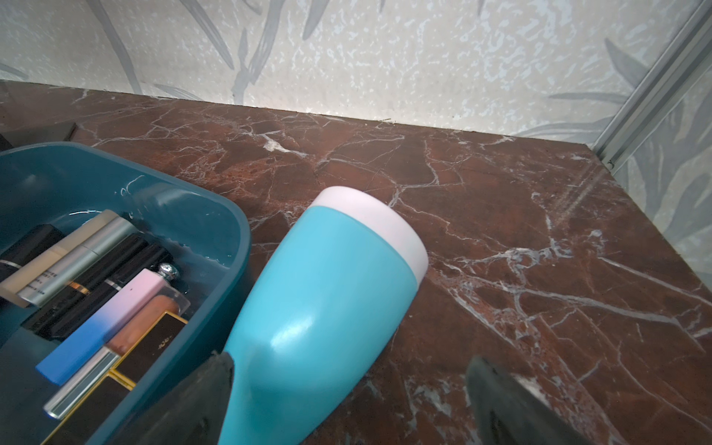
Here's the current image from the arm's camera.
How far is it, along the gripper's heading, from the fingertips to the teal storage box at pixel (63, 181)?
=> ~15.3 cm
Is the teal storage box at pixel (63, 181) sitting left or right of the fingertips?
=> left
